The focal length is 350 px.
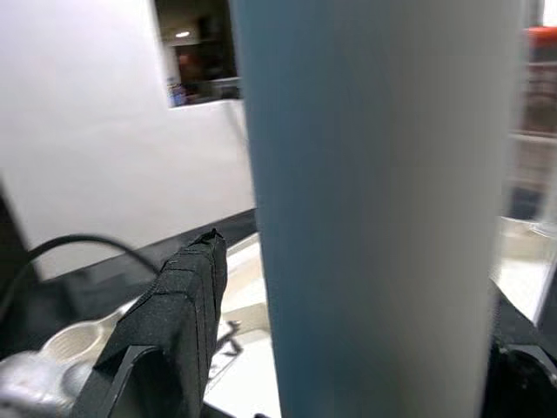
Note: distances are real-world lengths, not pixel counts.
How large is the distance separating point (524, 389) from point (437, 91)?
5.1 cm

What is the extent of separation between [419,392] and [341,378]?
13mm

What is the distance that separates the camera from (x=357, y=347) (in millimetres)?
60

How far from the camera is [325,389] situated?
0.064 meters

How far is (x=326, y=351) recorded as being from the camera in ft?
0.203

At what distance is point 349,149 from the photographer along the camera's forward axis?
5.0 centimetres

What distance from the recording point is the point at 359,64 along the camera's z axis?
0.046 metres

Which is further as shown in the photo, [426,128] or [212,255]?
[212,255]

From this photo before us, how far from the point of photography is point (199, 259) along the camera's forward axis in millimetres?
84

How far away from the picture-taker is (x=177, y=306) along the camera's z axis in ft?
0.224

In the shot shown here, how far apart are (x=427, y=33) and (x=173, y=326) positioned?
0.061 meters

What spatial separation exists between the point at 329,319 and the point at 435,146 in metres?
0.032

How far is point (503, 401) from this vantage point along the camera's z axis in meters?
0.062

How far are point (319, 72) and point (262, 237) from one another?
1.19 inches

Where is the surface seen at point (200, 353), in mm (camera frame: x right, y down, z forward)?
(-16, 32, 75)

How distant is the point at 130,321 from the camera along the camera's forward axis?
66mm

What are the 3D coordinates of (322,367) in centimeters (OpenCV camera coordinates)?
(0.8, 2.9, 6.3)

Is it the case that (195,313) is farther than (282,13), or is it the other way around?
(195,313)

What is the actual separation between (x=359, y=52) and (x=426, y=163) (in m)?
0.018

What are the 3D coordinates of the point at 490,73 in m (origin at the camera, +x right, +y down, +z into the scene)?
(0.029, -0.018, 0.048)
